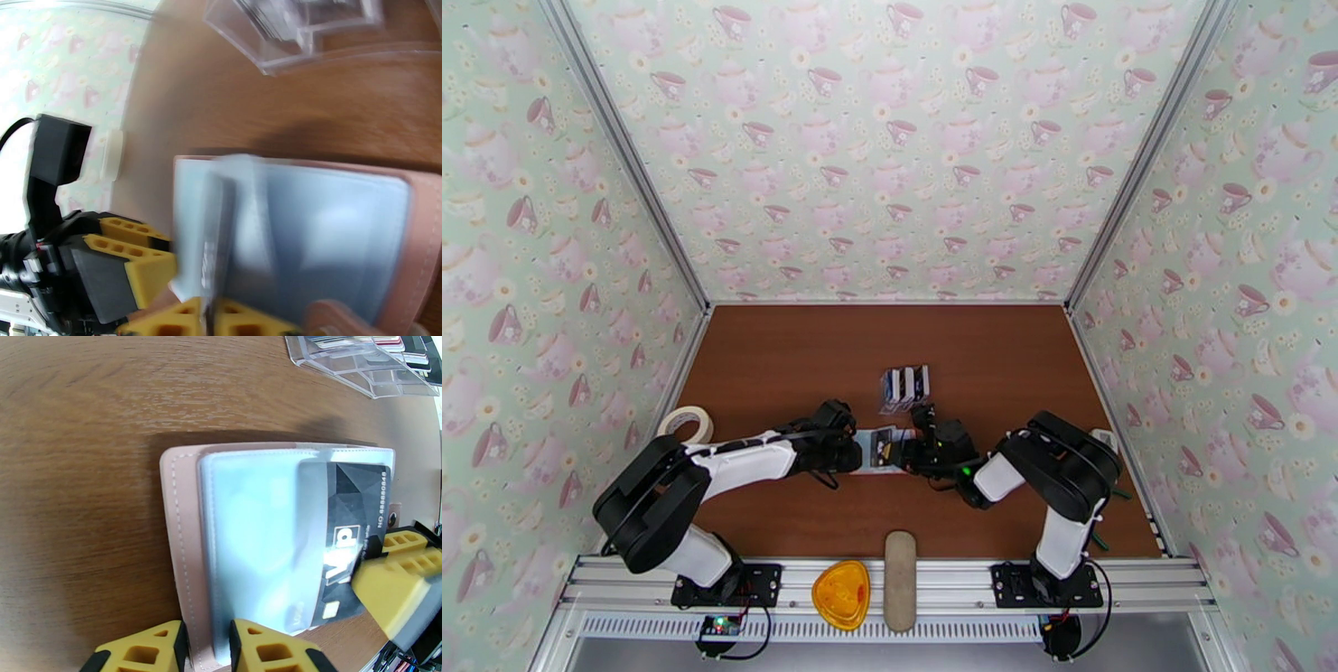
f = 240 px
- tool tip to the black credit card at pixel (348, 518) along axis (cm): 2.0
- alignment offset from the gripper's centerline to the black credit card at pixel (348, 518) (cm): 5.8 right, 4.0 up
